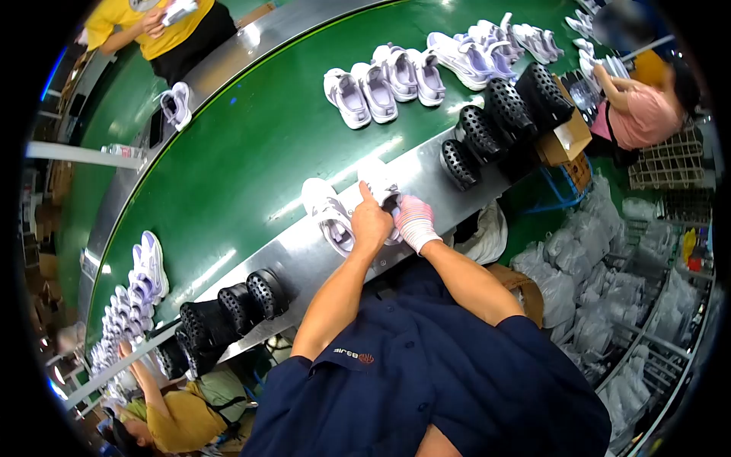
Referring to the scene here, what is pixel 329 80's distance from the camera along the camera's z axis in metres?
0.568

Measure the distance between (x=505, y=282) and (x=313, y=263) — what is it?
2.936ft

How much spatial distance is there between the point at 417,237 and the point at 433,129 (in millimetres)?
359

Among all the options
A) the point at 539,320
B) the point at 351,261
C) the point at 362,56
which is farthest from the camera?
the point at 539,320

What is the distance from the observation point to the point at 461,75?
57.5 centimetres

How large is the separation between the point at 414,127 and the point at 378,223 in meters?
0.354

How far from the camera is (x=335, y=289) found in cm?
37.0

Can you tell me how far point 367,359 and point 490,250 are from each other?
1146 millimetres

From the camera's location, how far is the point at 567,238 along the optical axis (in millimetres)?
1121

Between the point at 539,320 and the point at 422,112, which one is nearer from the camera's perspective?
the point at 422,112

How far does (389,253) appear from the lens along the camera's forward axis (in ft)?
2.145

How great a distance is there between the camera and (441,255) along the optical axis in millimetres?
432

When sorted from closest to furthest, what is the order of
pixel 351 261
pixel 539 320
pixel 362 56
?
pixel 351 261
pixel 362 56
pixel 539 320

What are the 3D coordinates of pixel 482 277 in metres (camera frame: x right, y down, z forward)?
(0.184, 0.079, 0.364)

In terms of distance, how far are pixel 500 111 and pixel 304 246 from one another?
575mm

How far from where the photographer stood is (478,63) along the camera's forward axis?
53.9cm

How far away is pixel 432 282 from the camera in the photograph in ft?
1.815

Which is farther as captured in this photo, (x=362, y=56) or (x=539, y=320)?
(x=539, y=320)

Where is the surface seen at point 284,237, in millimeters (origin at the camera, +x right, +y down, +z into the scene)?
(-246, 18, 607)

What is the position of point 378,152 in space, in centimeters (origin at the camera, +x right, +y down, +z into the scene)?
(1.1, -21.7, 61.9)

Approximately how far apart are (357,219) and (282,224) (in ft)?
0.831

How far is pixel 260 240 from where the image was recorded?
62.6cm
